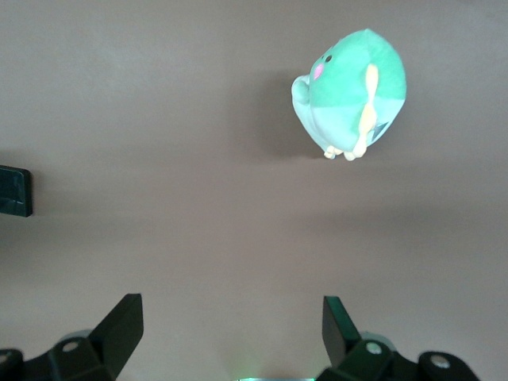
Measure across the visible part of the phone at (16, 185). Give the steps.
Actual span ~ 8.3 cm
Edges: (16, 168), (16, 215)
Span in pixels = 215 - 168 = 47 px
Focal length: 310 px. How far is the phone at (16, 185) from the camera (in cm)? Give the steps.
Depth = focal length * actual span / span in pixels = 310 * 8.3 / 47 = 54.7 cm
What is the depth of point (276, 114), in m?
0.487
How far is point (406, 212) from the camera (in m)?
0.525
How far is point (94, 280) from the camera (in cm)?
57.8
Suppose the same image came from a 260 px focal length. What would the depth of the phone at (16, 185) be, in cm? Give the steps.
Depth = focal length * actual span / span in pixels = 260 * 8.3 / 47 = 45.9 cm
